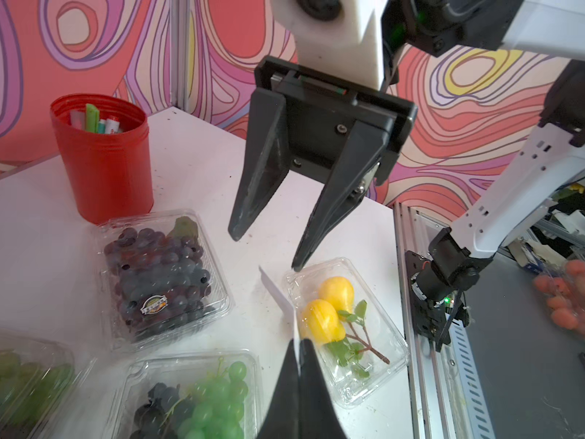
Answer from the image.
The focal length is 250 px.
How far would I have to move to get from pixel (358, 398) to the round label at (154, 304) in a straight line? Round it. As the crow flies, pixel (358, 398) to the round label at (154, 304) is 25 centimeters.
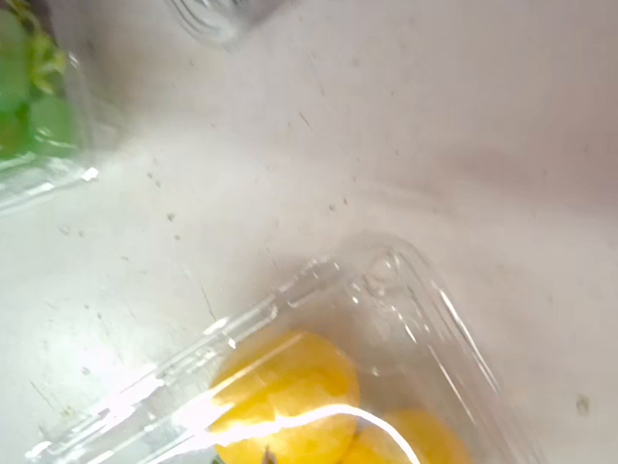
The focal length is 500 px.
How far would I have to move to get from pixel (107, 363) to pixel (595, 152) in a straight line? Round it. As the crow flies, pixel (107, 363) to pixel (595, 152) is 24 centimeters.
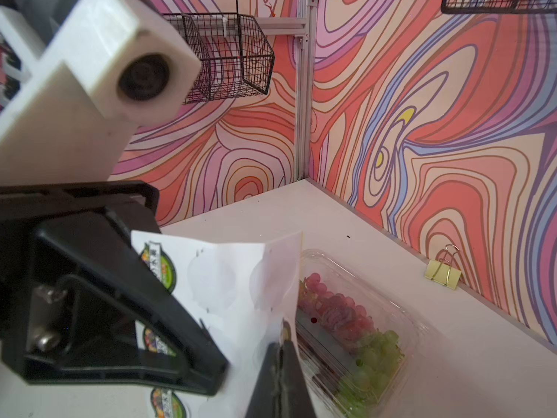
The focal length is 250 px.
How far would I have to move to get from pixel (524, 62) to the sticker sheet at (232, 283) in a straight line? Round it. As the crow flies, pixel (524, 62) to the sticker sheet at (232, 283) is 48 centimeters.
